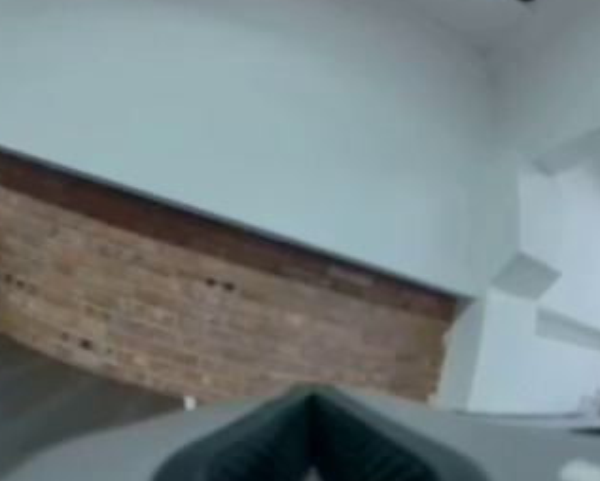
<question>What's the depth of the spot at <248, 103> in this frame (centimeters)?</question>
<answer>102.2 cm</answer>
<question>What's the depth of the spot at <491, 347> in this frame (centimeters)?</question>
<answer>106.0 cm</answer>
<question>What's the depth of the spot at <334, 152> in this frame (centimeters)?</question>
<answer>107.7 cm</answer>
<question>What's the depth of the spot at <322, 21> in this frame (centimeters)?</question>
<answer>121.5 cm</answer>
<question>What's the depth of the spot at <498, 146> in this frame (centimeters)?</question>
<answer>134.0 cm</answer>
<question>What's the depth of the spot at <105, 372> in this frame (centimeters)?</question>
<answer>83.3 cm</answer>
